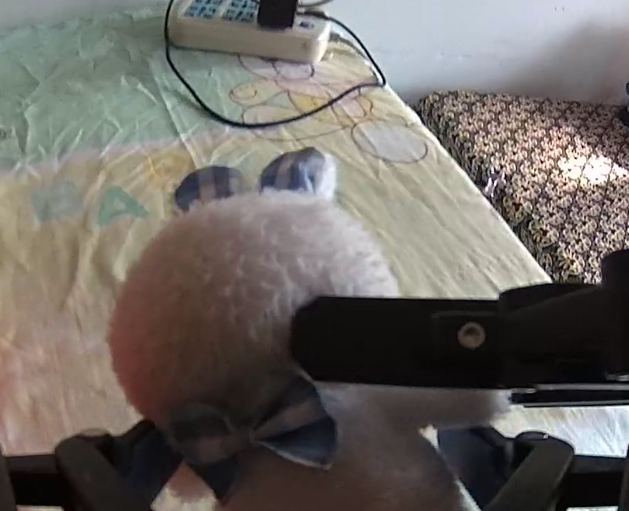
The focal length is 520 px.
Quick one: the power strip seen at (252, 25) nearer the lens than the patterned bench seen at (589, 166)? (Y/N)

Y

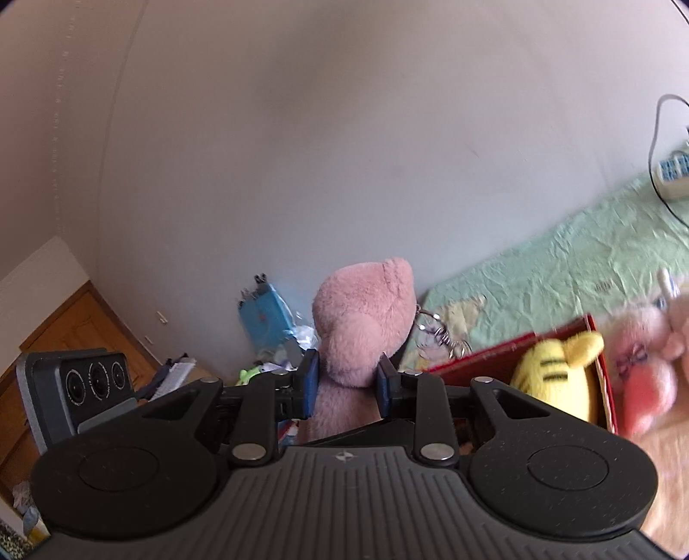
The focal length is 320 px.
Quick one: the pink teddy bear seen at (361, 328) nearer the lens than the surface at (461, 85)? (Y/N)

Y

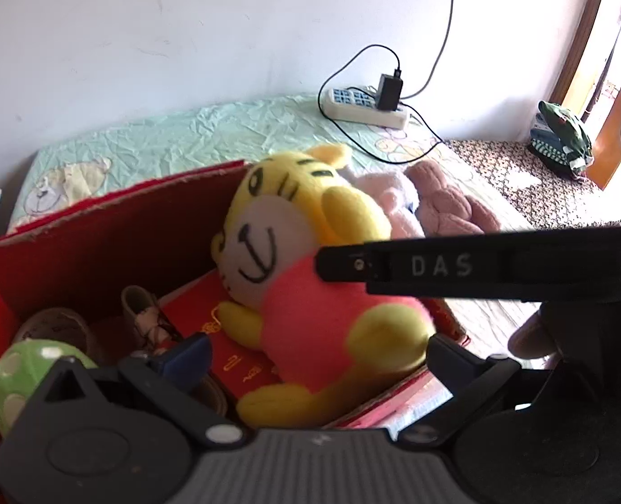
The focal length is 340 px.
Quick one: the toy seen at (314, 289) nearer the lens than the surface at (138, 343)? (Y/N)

Y

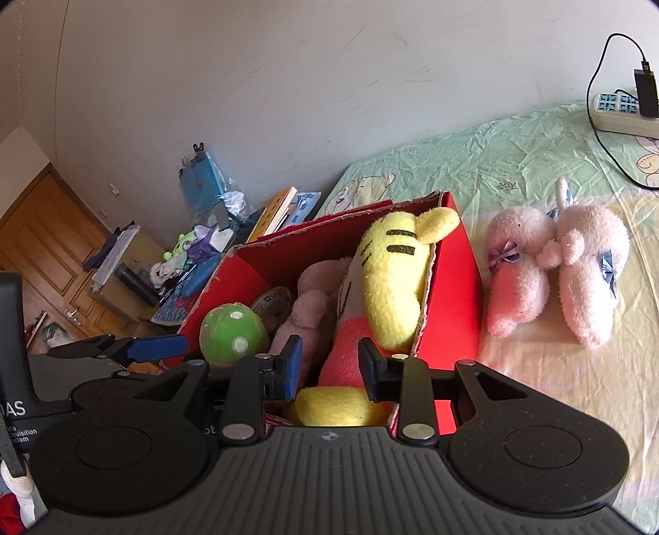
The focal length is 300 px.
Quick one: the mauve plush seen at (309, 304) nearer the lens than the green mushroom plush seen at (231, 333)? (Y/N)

Y

